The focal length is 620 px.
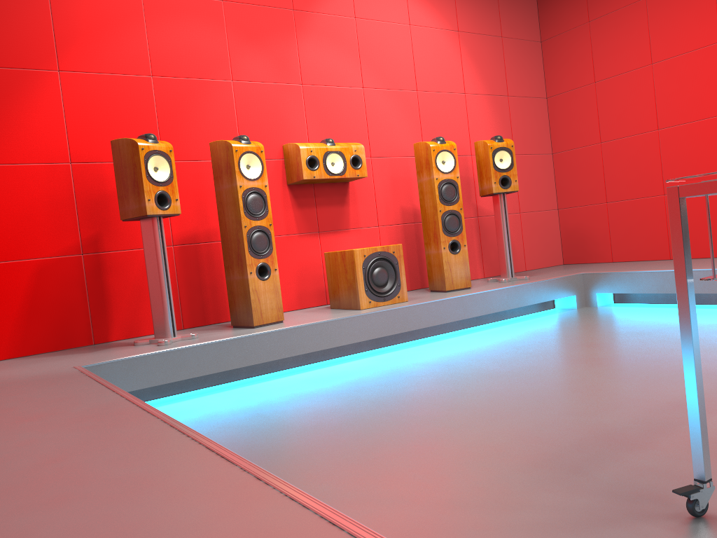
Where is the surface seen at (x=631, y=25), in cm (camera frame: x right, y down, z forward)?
(213, -189, 483)

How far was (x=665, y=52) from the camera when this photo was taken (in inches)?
182

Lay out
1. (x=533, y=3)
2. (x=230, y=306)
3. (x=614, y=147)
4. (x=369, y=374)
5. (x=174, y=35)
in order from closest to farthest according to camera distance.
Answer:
1. (x=369, y=374)
2. (x=230, y=306)
3. (x=174, y=35)
4. (x=614, y=147)
5. (x=533, y=3)

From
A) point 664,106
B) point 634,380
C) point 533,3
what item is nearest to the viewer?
point 634,380

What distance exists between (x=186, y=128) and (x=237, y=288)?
3.52 feet

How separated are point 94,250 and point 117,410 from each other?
1.96 meters

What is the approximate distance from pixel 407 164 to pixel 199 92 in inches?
63.9

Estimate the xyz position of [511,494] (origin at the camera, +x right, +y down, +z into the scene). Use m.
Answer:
(0.36, 0.54, 1.47)

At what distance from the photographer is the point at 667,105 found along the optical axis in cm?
466

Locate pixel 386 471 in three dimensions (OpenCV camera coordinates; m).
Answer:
(0.08, 0.56, 1.72)

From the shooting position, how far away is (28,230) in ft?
10.7

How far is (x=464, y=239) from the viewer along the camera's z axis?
13.9 ft

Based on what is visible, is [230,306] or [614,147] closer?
[230,306]

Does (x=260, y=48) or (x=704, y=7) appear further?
(x=704, y=7)

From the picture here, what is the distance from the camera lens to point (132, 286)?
3.54 meters

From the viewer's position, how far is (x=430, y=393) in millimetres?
2523

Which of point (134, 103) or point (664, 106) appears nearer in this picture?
point (134, 103)

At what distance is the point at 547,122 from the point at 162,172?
371 cm

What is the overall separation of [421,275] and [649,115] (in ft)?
7.09

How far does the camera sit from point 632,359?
272 cm

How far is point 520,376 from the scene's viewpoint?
2636 millimetres

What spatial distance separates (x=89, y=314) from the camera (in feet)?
11.2

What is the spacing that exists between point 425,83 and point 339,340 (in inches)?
94.1
